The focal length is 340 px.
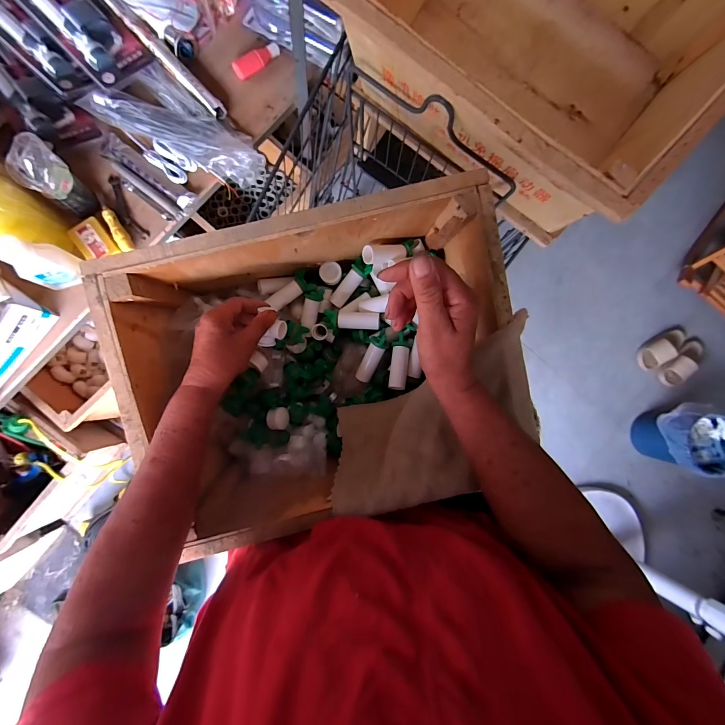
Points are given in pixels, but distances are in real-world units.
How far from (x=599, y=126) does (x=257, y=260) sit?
1.940 feet

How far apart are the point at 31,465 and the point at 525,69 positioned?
143.3 cm

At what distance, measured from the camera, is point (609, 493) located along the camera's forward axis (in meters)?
1.40

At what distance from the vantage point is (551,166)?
353 mm

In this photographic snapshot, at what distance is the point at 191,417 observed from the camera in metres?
0.33

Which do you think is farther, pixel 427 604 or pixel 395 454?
pixel 395 454

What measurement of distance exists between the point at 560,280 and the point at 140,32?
1698mm

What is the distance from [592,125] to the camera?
55.1 centimetres

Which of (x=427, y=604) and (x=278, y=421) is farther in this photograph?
(x=278, y=421)

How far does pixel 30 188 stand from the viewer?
63.7 centimetres

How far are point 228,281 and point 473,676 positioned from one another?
482mm

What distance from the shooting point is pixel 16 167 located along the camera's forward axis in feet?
2.00

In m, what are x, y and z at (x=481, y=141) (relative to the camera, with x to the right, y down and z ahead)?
(0.157, -0.291, 0.450)

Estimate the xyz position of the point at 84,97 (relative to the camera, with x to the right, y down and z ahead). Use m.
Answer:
(-0.614, -0.584, 0.750)

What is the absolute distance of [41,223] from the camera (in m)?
0.68

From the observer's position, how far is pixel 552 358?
4.814 feet

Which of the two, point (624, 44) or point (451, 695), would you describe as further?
point (624, 44)

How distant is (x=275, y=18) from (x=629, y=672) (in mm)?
1254

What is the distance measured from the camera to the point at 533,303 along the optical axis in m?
1.50

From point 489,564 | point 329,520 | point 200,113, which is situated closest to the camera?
point 489,564

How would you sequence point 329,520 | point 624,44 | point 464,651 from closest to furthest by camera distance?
point 464,651 < point 329,520 < point 624,44

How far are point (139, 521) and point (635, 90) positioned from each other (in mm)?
864

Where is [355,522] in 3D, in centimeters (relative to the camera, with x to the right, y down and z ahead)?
(-0.7, 15.5, 32.8)
